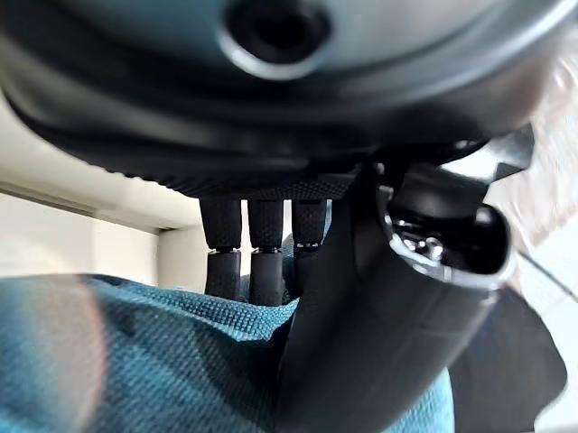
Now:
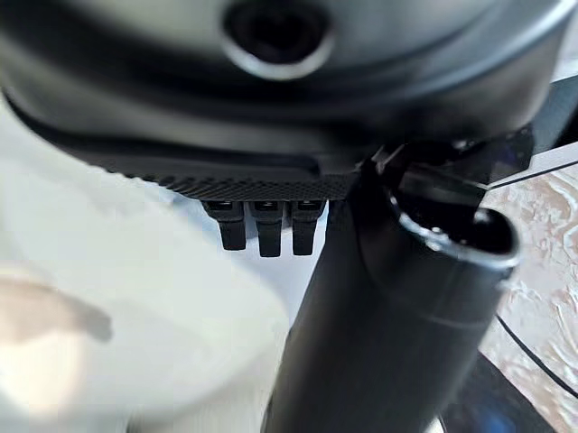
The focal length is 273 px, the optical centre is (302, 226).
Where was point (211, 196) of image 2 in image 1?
on the gripper
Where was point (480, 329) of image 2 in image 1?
on the gripper
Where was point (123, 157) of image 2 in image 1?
on the gripper
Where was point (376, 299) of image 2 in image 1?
on the gripper
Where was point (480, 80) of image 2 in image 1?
on the gripper
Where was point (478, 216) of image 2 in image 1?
on the gripper
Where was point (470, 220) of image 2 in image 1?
on the gripper
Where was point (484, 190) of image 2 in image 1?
on the gripper
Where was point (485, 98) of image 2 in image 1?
on the gripper
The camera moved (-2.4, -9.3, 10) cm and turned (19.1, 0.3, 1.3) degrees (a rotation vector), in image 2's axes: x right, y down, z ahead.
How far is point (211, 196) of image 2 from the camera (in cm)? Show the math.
Same point in image 1: it moves with the camera, so can't triangulate
Estimated depth ≈ 8.8 cm
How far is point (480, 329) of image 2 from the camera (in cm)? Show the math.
Same point in image 1: it moves with the camera, so can't triangulate
Estimated depth ≈ 6.6 cm
